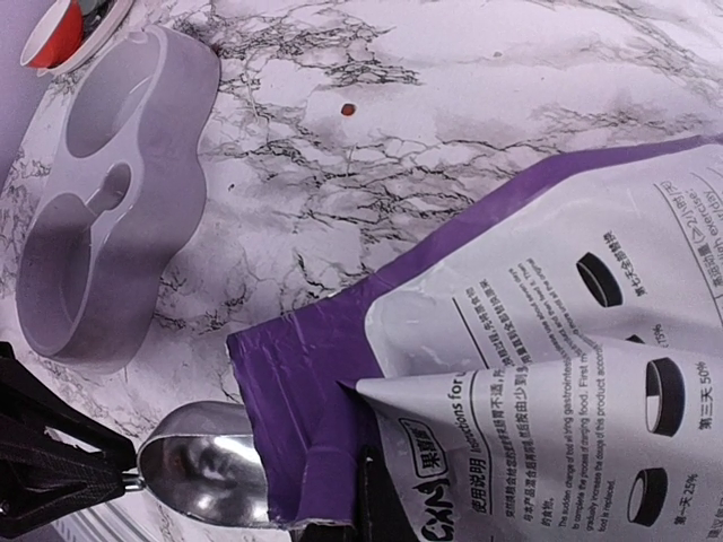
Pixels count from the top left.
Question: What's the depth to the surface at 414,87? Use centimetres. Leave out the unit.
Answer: 22.9

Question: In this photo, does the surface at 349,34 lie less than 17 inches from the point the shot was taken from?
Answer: Yep

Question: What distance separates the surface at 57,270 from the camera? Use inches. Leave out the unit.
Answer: 11.2

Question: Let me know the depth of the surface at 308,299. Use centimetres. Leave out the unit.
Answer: 22.4

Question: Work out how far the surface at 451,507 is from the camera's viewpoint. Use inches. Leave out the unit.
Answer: 4.2

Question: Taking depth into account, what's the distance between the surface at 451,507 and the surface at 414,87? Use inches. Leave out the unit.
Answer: 9.0

